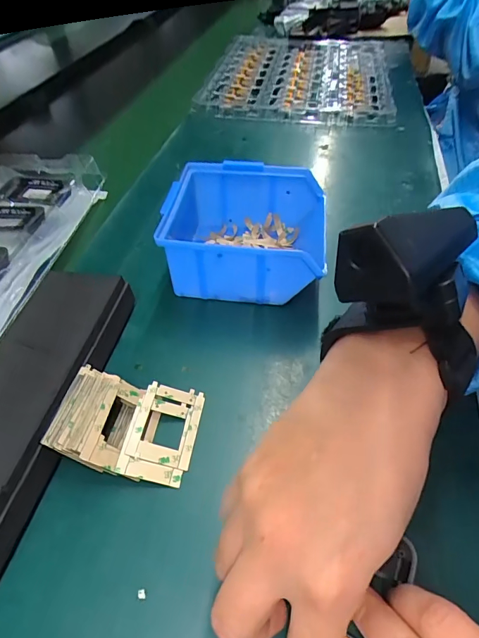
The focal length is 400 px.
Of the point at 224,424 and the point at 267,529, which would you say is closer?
the point at 267,529

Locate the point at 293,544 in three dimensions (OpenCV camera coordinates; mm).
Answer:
(20, 83, 147)

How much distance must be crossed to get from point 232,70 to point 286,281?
1.668ft

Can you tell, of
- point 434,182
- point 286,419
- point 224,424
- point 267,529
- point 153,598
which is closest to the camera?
point 267,529

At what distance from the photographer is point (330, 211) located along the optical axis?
16.73 inches

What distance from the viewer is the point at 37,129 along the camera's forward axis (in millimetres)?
669

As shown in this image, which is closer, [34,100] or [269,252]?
[269,252]

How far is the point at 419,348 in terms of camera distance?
0.559 ft

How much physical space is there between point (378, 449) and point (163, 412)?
153 mm

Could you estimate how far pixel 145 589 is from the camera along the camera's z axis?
8.20 inches

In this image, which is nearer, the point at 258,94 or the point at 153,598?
the point at 153,598

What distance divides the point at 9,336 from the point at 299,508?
22.7cm

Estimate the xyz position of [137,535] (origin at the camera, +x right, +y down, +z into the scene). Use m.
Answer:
(-0.057, 0.120, 0.222)

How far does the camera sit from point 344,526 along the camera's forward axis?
14.6 cm

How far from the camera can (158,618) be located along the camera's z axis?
20.1 centimetres

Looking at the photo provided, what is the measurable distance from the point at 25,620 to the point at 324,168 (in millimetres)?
488

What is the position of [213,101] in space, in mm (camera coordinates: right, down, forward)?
(-39, -318, 586)

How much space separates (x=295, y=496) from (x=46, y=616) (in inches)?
5.81

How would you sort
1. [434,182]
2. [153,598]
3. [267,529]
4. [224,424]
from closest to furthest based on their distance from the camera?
[267,529] < [153,598] < [224,424] < [434,182]

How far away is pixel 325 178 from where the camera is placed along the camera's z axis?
18.93 inches

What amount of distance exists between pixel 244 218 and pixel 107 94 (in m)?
1.164

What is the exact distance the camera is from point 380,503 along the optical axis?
0.150m

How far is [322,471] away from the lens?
0.513 feet
